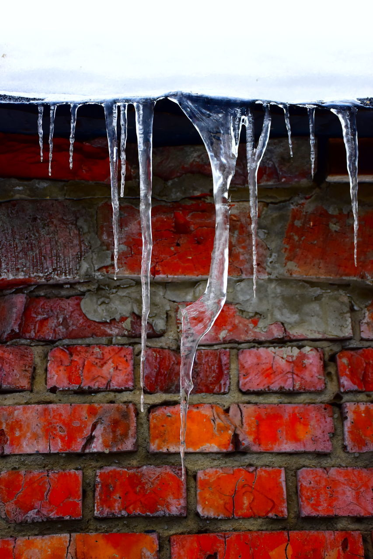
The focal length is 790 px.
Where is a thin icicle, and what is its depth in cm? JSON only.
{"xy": [214, 294], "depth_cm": 103.5}
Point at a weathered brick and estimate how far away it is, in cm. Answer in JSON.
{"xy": [181, 239], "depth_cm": 115.4}
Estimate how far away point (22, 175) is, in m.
1.142
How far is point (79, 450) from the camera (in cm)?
108.5
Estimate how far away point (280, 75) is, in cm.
89.7
